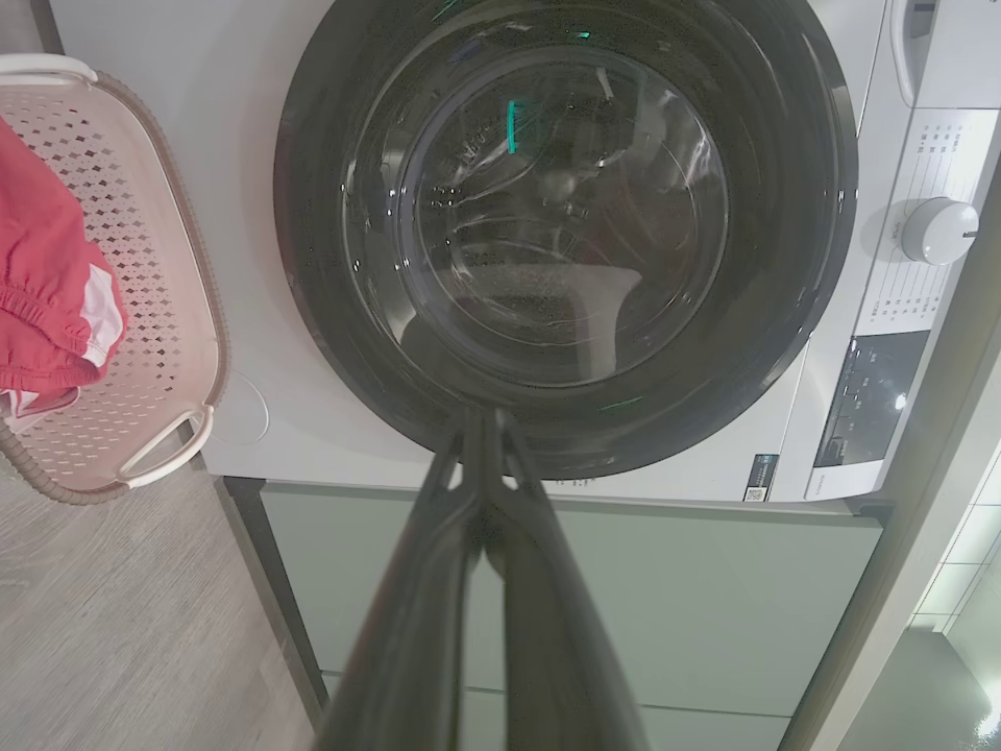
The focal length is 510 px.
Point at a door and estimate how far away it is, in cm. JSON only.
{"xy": [562, 220], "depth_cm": 50.0}
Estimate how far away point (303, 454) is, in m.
0.644
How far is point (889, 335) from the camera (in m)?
0.491
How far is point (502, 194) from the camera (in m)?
0.503
